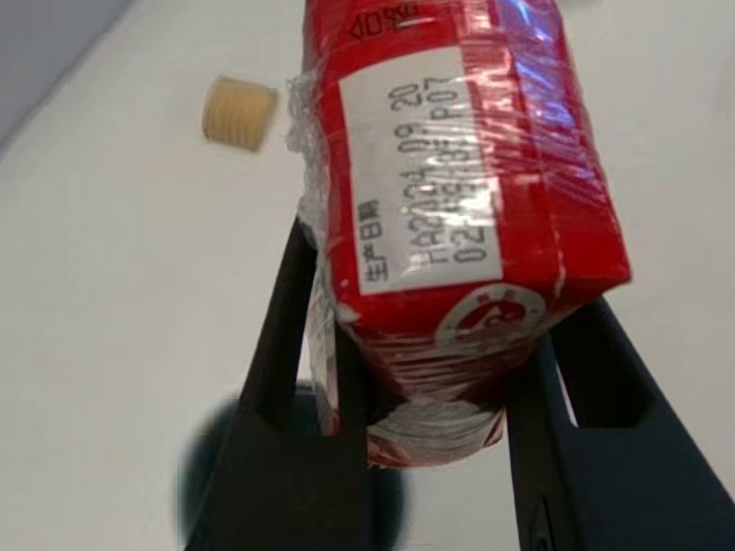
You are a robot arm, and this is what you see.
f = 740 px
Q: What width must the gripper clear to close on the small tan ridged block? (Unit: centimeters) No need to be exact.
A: Somewhere near 3 centimetres.
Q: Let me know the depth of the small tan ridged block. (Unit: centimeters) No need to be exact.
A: About 38 centimetres from the camera.
